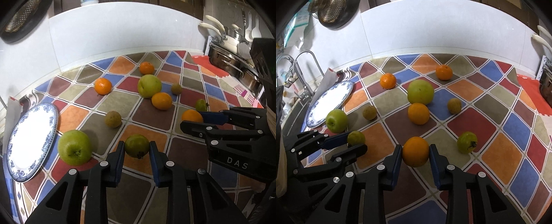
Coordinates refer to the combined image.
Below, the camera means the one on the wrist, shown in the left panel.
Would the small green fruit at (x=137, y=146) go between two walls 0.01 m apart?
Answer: No
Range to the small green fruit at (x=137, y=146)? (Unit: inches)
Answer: 4.3 in
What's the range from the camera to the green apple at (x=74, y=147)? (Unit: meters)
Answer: 0.108 m
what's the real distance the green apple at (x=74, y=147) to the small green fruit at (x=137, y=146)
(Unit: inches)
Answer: 3.0 in
